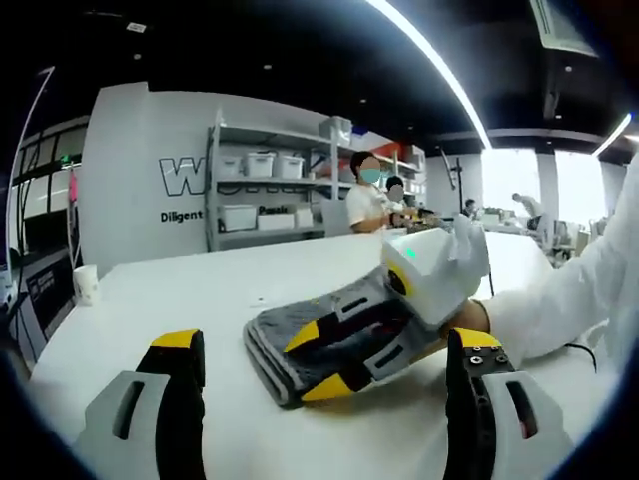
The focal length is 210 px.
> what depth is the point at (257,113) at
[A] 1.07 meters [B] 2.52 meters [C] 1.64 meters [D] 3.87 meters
B
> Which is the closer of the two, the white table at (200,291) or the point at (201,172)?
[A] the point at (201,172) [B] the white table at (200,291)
B
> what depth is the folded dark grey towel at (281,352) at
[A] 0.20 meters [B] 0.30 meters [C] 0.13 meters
A
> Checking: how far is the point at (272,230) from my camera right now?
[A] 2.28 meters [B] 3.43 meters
A
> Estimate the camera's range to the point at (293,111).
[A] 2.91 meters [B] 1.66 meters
A
